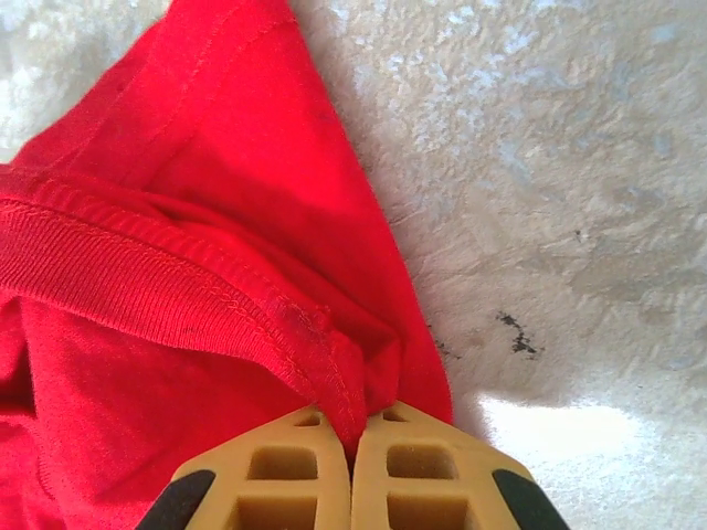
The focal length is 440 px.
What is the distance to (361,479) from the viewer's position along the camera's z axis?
6.2 cm

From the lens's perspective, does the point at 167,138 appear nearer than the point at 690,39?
No

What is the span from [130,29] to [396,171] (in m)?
0.079

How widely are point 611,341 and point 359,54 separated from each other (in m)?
0.073

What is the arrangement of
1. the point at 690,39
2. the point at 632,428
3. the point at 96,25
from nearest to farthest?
the point at 690,39, the point at 632,428, the point at 96,25

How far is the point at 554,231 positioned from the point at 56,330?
13.2 cm

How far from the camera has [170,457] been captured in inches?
4.94

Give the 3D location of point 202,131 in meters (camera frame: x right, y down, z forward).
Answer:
(-0.033, -0.029, 0.097)

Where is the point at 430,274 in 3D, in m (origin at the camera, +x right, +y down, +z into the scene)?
(0.017, 0.003, 0.093)

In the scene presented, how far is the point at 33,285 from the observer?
0.088 meters

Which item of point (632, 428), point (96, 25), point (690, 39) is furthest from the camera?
point (96, 25)

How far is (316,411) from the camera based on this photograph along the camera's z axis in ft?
0.268

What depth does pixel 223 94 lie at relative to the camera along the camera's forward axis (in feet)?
0.303

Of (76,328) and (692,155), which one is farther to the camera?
(76,328)

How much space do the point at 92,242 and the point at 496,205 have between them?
81 millimetres

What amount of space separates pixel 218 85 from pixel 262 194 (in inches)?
0.98

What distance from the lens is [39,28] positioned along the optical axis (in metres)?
0.124

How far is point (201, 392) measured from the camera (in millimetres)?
116

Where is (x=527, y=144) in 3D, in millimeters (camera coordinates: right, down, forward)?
(31, -21, 77)

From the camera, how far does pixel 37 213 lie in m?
0.086

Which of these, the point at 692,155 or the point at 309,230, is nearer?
the point at 692,155

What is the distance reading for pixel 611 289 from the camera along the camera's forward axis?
7.8 cm

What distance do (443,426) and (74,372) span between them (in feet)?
0.353
